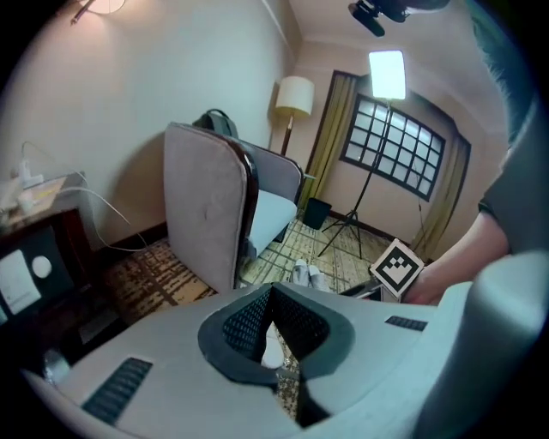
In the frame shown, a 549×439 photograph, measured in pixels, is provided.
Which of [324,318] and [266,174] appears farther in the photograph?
[266,174]

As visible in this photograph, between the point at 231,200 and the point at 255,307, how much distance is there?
28.2 cm

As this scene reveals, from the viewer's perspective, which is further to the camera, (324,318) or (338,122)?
(338,122)

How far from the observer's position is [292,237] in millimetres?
1187

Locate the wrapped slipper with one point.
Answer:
[272, 349]

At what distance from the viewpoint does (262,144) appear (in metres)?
1.51

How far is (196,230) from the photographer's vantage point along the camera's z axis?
1.432 feet

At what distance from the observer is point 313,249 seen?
1.09 metres

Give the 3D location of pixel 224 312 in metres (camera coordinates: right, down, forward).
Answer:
(-0.027, 0.056, 0.063)

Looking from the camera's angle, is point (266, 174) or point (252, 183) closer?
point (252, 183)

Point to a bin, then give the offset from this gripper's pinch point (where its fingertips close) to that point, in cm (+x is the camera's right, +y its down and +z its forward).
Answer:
(316, 213), offset (51.5, -9.1, 135.0)

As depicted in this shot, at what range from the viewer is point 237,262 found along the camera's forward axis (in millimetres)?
398

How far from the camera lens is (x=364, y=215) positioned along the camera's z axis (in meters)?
1.88

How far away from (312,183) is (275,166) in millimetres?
1116

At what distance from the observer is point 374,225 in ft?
6.10

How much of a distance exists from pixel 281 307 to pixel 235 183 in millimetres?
280

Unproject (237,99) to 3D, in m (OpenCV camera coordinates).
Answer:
(-0.280, -0.954, 0.825)

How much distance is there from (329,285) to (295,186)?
0.70 meters

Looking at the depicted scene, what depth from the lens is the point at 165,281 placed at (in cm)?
48.4
